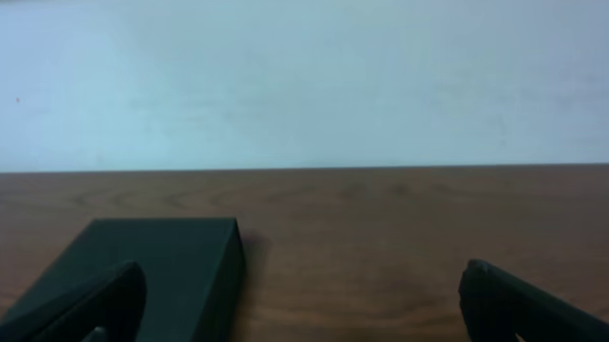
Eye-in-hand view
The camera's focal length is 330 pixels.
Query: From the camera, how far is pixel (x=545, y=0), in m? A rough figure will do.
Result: Somewhere near 0.48 meters.
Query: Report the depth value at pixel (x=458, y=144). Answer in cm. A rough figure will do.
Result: About 62 centimeters.
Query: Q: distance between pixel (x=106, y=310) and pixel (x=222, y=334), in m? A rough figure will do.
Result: Looks like 0.32 meters.
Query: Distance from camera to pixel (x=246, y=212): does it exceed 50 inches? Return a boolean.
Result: false
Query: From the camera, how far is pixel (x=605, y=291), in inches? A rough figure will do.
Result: Roughly 15 inches from the viewpoint.
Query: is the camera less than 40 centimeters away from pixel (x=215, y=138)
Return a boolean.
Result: false
